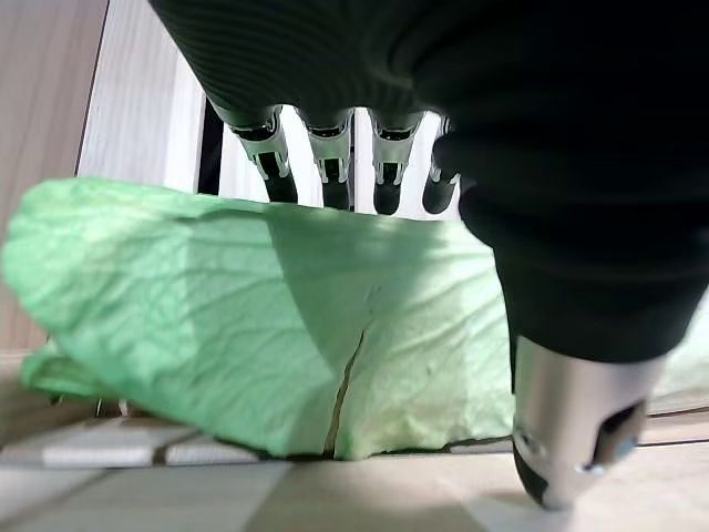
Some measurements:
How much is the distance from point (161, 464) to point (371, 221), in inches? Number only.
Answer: 4.4
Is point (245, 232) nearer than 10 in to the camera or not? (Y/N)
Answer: Y
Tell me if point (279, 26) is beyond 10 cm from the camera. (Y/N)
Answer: N
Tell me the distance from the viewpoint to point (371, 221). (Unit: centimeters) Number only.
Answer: 14.6
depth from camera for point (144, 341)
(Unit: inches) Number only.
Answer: 4.9
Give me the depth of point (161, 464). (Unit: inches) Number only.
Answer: 4.2
